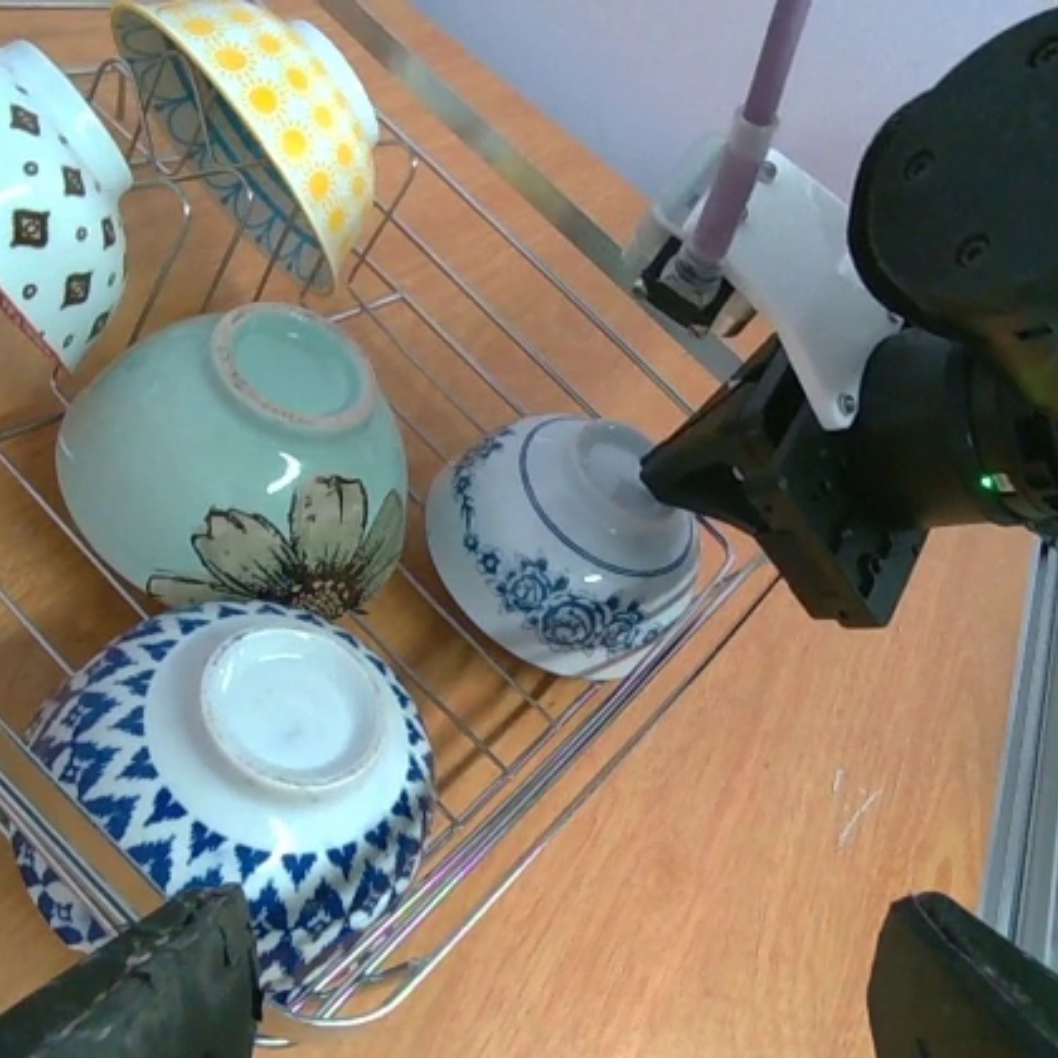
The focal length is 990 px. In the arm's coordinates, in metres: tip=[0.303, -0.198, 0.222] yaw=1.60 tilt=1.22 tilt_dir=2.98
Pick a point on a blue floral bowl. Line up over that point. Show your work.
Blue floral bowl: pixel (238, 741)
Going straight down, the gripper lands: below the picture
Gap right in the picture: about -0.022 m
Gap up in the picture: about 0.091 m
Picture right, in the arm's axes = (cos(yaw), sin(yaw)) = (cos(1.60), sin(1.60)) = (-0.029, 1.000)
Picture up, in the arm's axes = (-sin(yaw), cos(yaw)) = (-1.000, -0.029)
Move = gap right * picture right + gap up * picture up = -0.022 * (-0.029, 1.000) + 0.091 * (-1.000, -0.029) = (-0.090, -0.025) m
Target = tip + move = (0.303, -0.198) + (-0.090, -0.025) = (0.213, -0.223) m
Distance to move = sqrt((-0.090)^2 + (-0.025)^2) = 0.093 m
Lined up already (within 0.02 m)? 0.093 >= 0.02, so no
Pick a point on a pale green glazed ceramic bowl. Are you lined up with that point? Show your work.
Pale green glazed ceramic bowl: pixel (230, 467)
Going straight down, the gripper lands: below the picture
Gap right in the picture: about -0.044 m
Gap up in the picture: about 0.174 m
Picture right, in the arm's axes = (cos(yaw), sin(yaw)) = (cos(1.60), sin(1.60)) = (-0.029, 1.000)
Picture up, in the arm's axes = (-sin(yaw), cos(yaw)) = (-1.000, -0.029)
Move = gap right * picture right + gap up * picture up = -0.044 * (-0.029, 1.000) + 0.174 * (-1.000, -0.029) = (-0.173, -0.049) m
Target = tip + move = (0.303, -0.198) + (-0.173, -0.049) = (0.130, -0.247) m
Distance to move = sqrt((-0.173)^2 + (-0.049)^2) = 0.180 m
Lined up (within 0.02 m)? 0.180 >= 0.02, so no
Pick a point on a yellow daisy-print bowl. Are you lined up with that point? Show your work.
Yellow daisy-print bowl: pixel (248, 89)
Going straight down, the gripper lands: below the picture
Gap right in the picture: about -0.078 m
Gap up in the picture: about 0.300 m
Picture right, in the arm's axes = (cos(yaw), sin(yaw)) = (cos(1.60), sin(1.60)) = (-0.029, 1.000)
Picture up, in the arm's axes = (-sin(yaw), cos(yaw)) = (-1.000, -0.029)
Move = gap right * picture right + gap up * picture up = -0.078 * (-0.029, 1.000) + 0.300 * (-1.000, -0.029) = (-0.298, -0.087) m
Target = tip + move = (0.303, -0.198) + (-0.298, -0.087) = (0.005, -0.285) m
Distance to move = sqrt((-0.298)^2 + (-0.087)^2) = 0.310 m
Lined up (within 0.02 m)? 0.310 >= 0.02, so no
